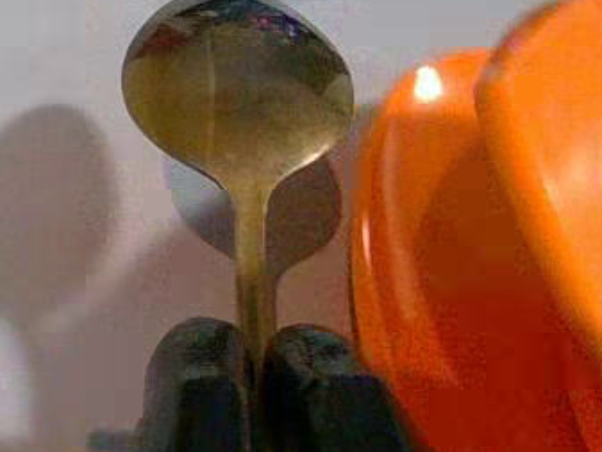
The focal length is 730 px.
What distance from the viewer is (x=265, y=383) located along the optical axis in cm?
10.4

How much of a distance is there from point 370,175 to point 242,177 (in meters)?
0.036

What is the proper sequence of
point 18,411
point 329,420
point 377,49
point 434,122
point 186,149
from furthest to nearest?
point 377,49 → point 434,122 → point 186,149 → point 18,411 → point 329,420

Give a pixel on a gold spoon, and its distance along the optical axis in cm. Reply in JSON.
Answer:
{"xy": [236, 79], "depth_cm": 13.2}

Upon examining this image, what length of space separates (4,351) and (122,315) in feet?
0.069

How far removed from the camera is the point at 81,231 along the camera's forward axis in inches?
5.17

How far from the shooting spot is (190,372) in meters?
0.084

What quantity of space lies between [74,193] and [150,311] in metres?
0.030

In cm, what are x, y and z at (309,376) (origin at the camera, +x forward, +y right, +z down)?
(8.1, 0.1, 1.7)

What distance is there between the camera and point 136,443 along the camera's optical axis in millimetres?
74

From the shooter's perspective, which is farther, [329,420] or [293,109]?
[293,109]

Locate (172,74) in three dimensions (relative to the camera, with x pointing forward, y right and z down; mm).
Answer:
(130, -23, -27)

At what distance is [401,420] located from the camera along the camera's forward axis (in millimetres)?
74

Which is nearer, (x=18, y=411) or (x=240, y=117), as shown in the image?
(x=18, y=411)

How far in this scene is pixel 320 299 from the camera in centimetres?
14.0

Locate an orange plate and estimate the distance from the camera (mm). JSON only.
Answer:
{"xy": [433, 340], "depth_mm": 136}

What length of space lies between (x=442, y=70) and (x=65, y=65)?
8.7 centimetres

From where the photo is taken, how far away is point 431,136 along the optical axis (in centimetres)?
16.4

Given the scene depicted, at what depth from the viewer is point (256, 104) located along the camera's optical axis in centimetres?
13.2
